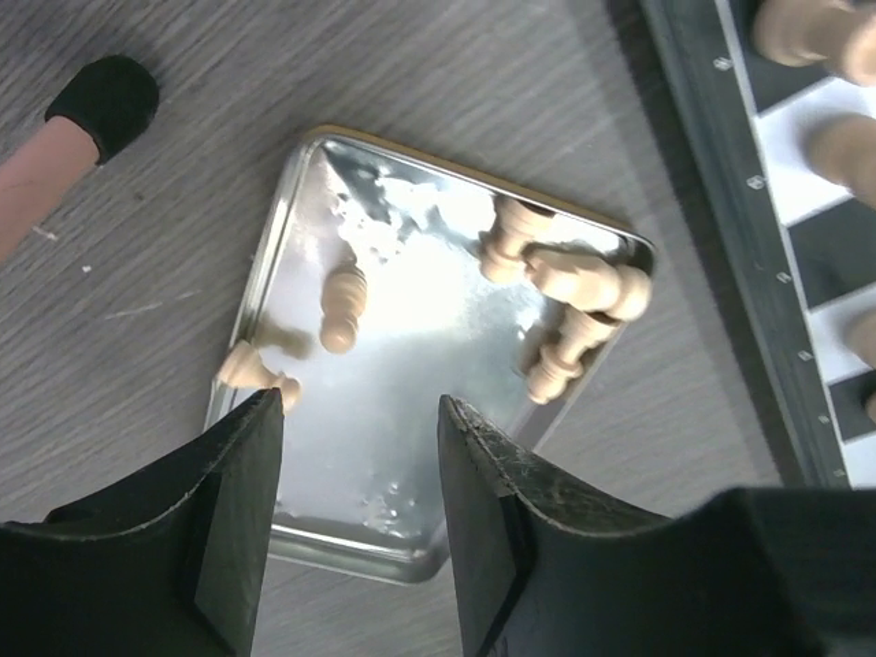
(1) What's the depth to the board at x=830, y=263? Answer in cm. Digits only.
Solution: 17.1
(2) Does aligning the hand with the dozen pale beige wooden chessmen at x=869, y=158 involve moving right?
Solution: yes
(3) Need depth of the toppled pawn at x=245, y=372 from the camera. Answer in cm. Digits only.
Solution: 19.8
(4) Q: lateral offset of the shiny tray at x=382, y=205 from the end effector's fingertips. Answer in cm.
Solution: right 0.8
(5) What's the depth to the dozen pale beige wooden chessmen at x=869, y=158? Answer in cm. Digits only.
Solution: 13.5
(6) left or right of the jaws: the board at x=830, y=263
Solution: right
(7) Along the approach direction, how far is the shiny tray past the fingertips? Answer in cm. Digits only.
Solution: 6.3
